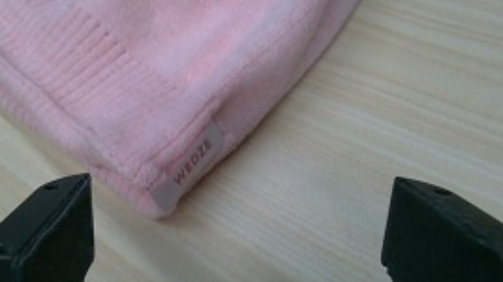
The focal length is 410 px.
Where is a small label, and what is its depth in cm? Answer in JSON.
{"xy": [167, 190], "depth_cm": 14.8}
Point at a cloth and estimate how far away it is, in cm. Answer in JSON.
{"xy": [147, 40], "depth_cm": 18.7}
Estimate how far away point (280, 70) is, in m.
0.164
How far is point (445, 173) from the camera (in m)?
0.149
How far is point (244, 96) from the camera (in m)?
0.159
